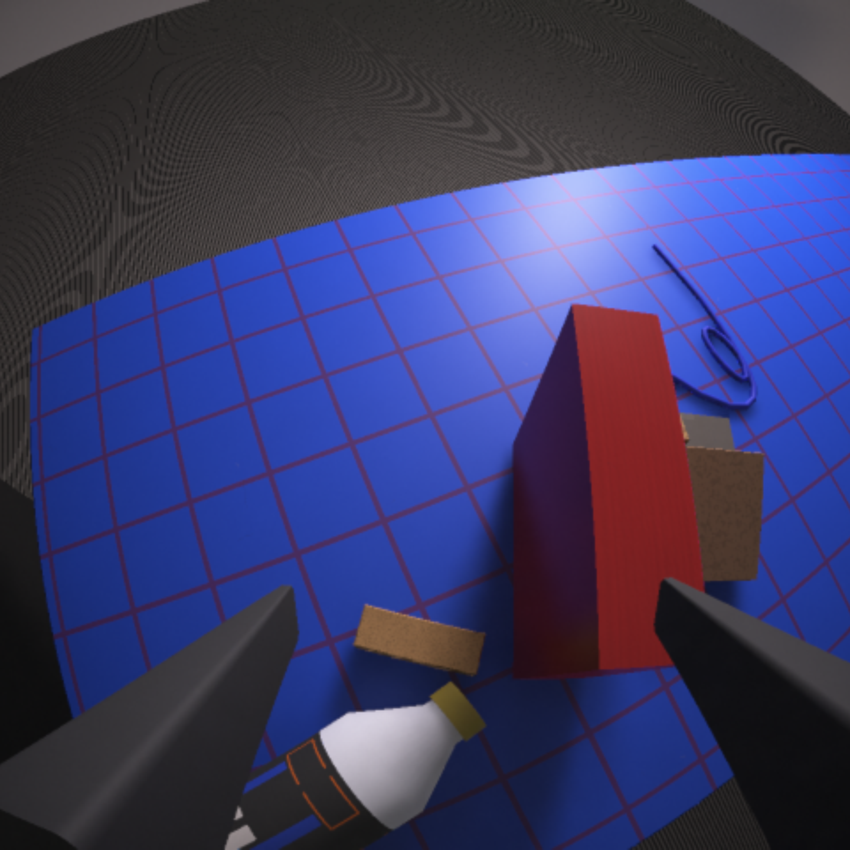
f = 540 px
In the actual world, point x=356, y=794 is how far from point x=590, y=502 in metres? 0.16
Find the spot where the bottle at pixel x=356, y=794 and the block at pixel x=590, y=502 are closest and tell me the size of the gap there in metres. 0.03
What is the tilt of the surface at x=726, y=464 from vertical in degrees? 70
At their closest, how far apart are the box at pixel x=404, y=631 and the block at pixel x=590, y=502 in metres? 0.02
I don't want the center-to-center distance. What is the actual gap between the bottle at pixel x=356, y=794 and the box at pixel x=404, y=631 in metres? 0.01
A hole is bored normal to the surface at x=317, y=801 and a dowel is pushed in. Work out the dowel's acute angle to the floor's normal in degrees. 8
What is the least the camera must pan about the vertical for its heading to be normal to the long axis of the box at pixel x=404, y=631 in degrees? 14
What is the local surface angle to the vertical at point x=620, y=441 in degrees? 90
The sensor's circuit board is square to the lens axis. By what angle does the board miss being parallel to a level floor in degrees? 28
